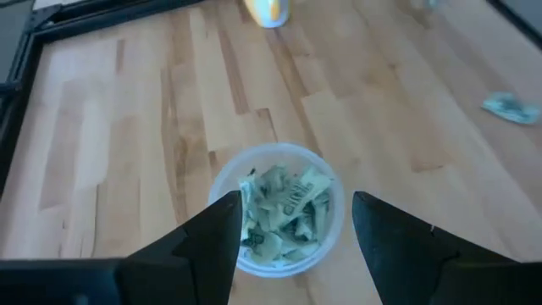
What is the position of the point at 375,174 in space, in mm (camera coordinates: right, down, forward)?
(112, 21, 301)

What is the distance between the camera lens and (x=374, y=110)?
34.0cm

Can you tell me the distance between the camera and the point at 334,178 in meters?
0.215

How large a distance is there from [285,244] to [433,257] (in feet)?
0.539

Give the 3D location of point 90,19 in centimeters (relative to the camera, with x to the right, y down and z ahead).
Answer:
(-32.3, -23.8, 47.8)

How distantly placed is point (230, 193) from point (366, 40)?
14.93 inches

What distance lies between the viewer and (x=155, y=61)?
431 mm

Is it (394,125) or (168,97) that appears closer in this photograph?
(394,125)

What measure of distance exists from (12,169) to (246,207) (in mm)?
364

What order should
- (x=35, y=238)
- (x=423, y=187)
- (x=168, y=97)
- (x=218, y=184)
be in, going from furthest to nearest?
1. (x=168, y=97)
2. (x=35, y=238)
3. (x=423, y=187)
4. (x=218, y=184)

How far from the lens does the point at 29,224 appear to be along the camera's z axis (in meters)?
0.323

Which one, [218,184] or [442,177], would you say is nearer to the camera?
[218,184]

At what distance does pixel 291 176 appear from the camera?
232 millimetres

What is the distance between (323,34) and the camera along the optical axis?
16.38 inches

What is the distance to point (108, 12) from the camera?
0.482 m

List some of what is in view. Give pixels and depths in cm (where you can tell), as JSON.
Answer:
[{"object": "small translucent cup", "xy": [275, 207], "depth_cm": 21.3}, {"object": "orange cup", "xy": [267, 11]}]

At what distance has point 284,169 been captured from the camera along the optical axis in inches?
9.39

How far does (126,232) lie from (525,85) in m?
0.501
